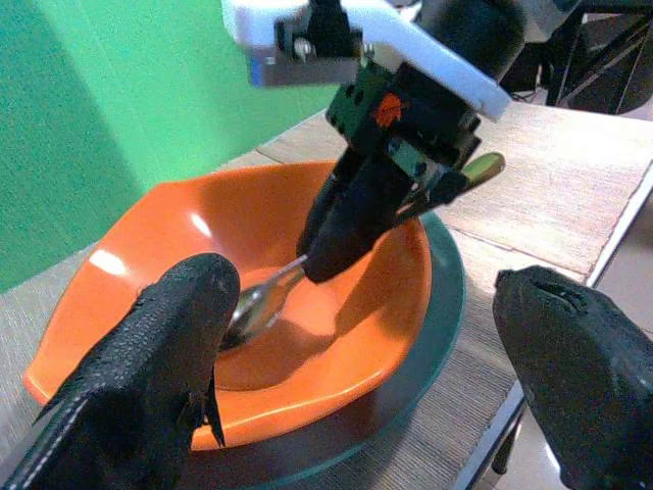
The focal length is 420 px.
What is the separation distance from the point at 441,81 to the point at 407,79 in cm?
1.2

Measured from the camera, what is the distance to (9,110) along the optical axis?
0.296m

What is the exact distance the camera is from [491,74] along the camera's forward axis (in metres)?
0.149

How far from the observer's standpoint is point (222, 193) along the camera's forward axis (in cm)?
27.7

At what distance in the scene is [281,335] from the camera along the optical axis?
9.29 inches

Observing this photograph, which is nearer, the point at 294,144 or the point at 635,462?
the point at 635,462

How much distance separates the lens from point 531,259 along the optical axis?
0.269m

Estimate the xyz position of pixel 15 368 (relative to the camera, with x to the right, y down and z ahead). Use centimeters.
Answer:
(-20.3, 7.9, 26.4)

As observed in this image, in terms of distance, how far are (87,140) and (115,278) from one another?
17.5 centimetres

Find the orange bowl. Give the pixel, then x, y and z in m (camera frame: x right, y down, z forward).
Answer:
(337,307), at (0.004, 0.037, 0.243)

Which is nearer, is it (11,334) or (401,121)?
(401,121)

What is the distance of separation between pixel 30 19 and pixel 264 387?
0.301 m

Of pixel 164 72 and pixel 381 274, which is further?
pixel 164 72

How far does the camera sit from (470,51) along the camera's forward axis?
5.61 inches

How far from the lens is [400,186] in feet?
0.535

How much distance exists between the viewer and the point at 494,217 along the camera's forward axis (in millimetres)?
307

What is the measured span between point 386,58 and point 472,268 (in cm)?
16.3

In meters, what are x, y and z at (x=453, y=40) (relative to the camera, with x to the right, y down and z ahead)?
(0.043, -0.071, 0.142)
